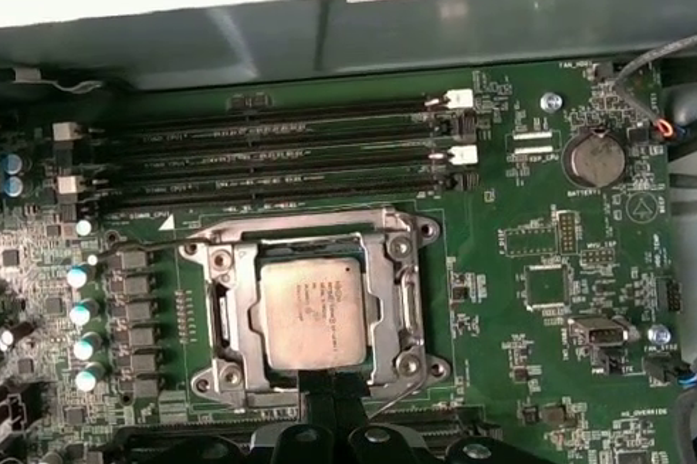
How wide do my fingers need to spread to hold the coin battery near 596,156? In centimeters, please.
Maybe 2.2 cm.

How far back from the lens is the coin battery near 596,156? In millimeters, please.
Around 213 mm.

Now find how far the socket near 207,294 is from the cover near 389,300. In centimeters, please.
Roughly 7.0 cm.

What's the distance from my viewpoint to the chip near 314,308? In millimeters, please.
Roughly 215 mm from the viewpoint.

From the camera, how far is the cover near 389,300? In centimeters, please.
Approximately 21.6 cm.

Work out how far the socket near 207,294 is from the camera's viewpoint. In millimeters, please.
It's 218 mm away.

